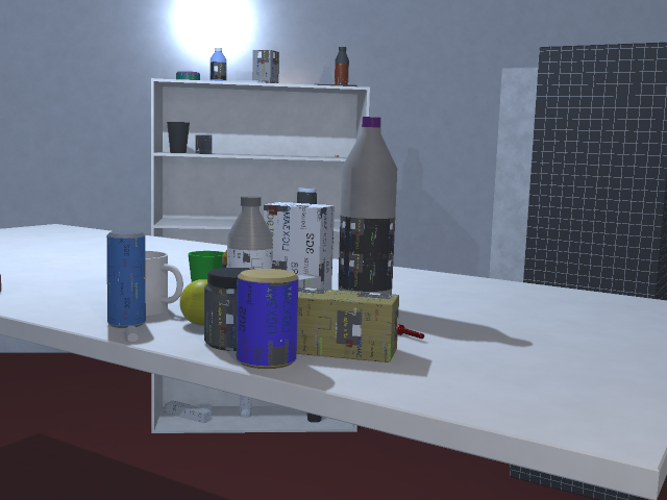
<question>300 centimeters: is the spot at 373,242 farther than that from the camera?</question>
<answer>No</answer>
<question>The box near 347,324 and the spot at 19,318: which is further from the camera?</question>
<answer>the spot at 19,318</answer>
<question>Checking: how far is the bottle near 368,214 from my camera right now, in centimetres?</question>
<answer>Estimated at 115.7 centimeters.</answer>
<question>How far does the camera sit from the spot at 422,292, in centimetres?</question>
<answer>About 139.0 centimeters from the camera.</answer>
<question>Work out how far the bottle near 368,214 is from the can near 267,318. Report lengths in centimetres.</question>
<answer>Estimated: 33.6 centimeters.</answer>
